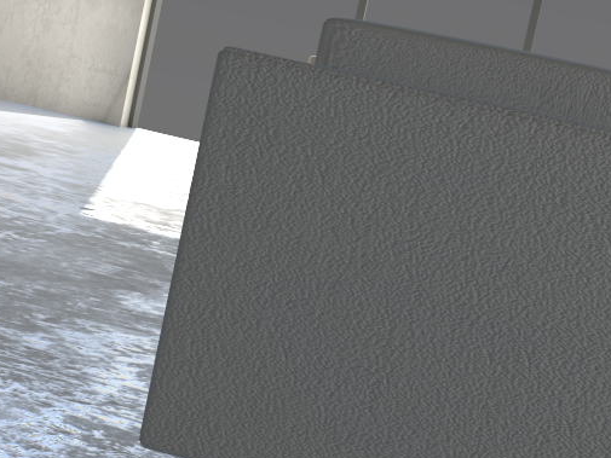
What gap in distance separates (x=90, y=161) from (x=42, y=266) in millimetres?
2177

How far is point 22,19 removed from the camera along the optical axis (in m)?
6.74

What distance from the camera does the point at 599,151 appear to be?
3.40ft

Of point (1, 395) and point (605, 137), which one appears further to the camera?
point (1, 395)

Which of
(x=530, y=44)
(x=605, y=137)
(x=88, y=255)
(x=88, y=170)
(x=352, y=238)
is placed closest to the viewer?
(x=605, y=137)

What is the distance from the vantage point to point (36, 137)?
5.21 meters

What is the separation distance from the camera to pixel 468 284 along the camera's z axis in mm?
1079

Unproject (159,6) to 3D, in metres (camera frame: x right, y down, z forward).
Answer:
(-0.90, -1.38, 6.71)

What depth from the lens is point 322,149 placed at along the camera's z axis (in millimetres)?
1100

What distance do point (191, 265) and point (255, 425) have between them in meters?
0.18

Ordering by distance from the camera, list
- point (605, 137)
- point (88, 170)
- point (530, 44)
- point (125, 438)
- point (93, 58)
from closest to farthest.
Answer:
point (605, 137) → point (125, 438) → point (88, 170) → point (530, 44) → point (93, 58)

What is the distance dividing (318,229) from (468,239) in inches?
6.1

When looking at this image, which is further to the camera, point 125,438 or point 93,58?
point 93,58

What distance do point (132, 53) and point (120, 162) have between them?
1864mm

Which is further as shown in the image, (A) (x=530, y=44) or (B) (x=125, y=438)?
(A) (x=530, y=44)

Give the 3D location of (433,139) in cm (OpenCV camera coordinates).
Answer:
(13, -9, 107)

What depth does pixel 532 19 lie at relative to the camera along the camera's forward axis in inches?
244

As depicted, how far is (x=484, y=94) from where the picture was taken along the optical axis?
1.12 metres

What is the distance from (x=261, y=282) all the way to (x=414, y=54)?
0.95 feet

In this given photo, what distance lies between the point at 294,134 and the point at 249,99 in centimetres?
6

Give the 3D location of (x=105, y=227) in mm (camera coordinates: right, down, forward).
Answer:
(-589, -5, 3267)

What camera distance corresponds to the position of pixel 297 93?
43.3 inches

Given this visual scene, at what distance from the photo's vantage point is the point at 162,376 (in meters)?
1.16
